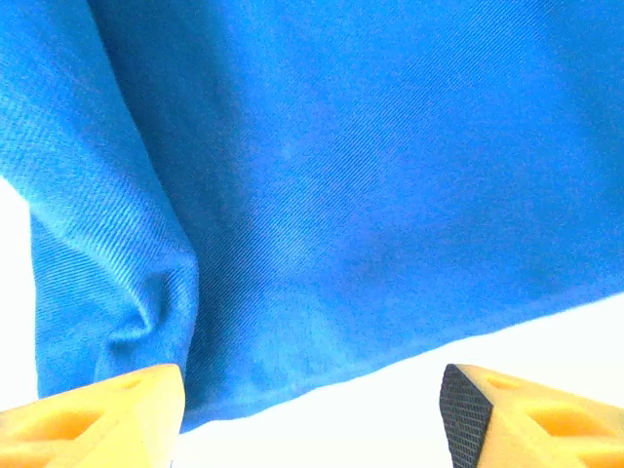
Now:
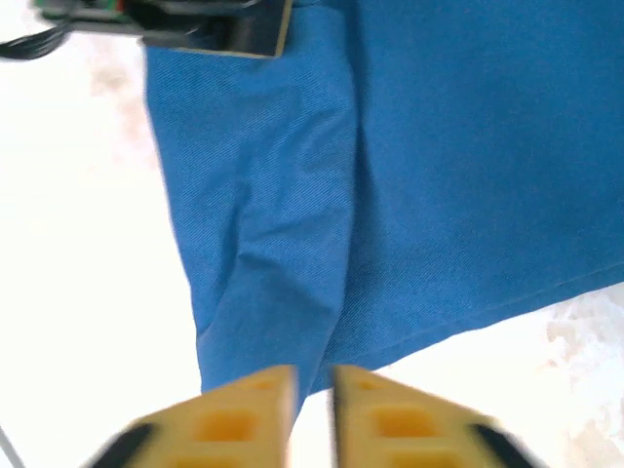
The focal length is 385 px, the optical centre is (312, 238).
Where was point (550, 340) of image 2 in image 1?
hidden
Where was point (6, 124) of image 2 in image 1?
out of view
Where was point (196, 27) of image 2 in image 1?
moved
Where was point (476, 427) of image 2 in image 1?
on the gripper
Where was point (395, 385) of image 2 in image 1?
on the gripper
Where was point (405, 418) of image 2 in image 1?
on the gripper
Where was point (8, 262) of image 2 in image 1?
out of view
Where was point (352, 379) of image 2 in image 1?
on the gripper
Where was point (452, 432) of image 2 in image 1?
on the gripper
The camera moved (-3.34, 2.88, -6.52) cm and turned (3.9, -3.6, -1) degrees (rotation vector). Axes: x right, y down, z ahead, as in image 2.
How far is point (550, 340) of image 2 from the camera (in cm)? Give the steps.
Same point in image 1: hidden, so can't triangulate
Depth ≈ 25.9 cm
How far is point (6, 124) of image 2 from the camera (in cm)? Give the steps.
Same point in image 1: out of view, so can't triangulate
Depth ≈ 25.7 cm
